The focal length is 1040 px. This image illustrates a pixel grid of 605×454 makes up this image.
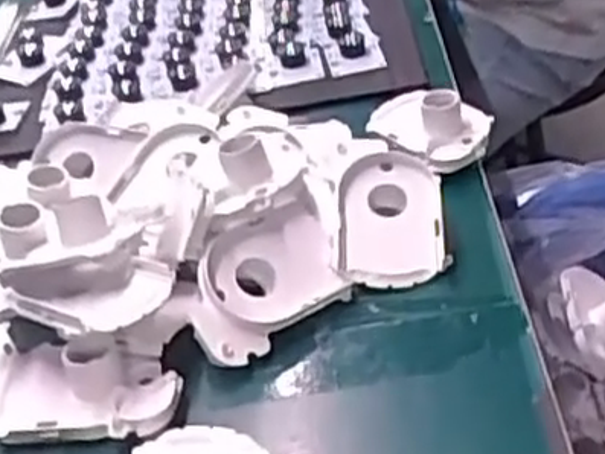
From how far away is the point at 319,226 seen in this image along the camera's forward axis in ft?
1.991

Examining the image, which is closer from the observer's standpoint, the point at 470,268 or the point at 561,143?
the point at 470,268

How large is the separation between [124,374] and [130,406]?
17mm

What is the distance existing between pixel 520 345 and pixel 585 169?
38.7 cm

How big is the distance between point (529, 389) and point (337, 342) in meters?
0.109

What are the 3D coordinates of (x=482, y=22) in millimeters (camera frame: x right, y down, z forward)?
(205, -234, 1172)

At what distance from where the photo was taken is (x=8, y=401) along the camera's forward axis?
55.9 cm

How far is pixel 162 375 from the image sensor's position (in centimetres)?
55.2

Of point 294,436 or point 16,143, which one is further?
point 16,143

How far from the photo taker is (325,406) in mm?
530

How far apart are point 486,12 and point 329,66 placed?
41.2 cm

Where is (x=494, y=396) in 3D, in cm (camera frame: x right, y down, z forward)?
(9.6, 8.5, 51.5)

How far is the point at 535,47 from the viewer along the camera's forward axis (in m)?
1.172

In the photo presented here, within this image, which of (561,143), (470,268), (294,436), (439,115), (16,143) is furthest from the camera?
(561,143)

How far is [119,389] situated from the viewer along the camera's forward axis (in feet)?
1.776

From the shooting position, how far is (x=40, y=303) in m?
0.545

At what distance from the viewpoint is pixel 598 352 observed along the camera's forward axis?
0.844 metres

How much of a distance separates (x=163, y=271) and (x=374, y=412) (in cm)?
13.7

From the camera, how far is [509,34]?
116.2 centimetres

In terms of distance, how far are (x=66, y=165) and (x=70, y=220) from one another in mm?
110

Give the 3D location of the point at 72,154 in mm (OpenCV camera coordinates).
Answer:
(-150, -48, 694)

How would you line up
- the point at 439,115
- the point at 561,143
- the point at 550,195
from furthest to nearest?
the point at 561,143 > the point at 550,195 > the point at 439,115

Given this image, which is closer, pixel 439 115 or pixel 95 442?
pixel 95 442
